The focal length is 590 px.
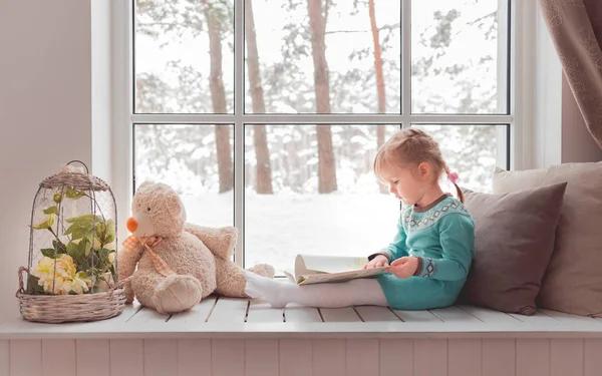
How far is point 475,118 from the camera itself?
6.91 feet

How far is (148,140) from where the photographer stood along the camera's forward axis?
6.84ft

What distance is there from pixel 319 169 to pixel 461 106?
1.83ft

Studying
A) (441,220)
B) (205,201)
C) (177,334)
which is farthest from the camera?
(205,201)

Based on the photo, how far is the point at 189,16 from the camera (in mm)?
2084

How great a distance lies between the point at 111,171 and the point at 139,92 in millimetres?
296

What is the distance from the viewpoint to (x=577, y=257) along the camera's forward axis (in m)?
1.61

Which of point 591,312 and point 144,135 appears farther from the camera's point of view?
point 144,135

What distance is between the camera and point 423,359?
1.44 m

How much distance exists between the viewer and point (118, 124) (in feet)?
6.68

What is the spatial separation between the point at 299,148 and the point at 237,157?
8.8 inches

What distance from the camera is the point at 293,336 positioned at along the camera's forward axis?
1412 mm

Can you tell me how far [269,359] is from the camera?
4.69ft

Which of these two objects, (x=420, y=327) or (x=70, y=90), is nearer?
(x=420, y=327)

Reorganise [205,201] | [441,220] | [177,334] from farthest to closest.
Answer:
1. [205,201]
2. [441,220]
3. [177,334]

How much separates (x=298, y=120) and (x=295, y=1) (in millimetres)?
426

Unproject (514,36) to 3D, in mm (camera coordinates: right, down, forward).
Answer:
(756, -537, 2096)

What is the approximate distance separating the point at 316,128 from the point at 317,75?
0.62 ft

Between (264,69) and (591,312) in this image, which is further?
(264,69)

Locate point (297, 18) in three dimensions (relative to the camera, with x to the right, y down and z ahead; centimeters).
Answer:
(-1, -60, 210)

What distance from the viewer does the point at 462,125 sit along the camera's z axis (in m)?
2.13

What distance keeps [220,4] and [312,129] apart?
0.55m

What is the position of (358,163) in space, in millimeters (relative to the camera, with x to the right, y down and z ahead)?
(206, -86, 2105)
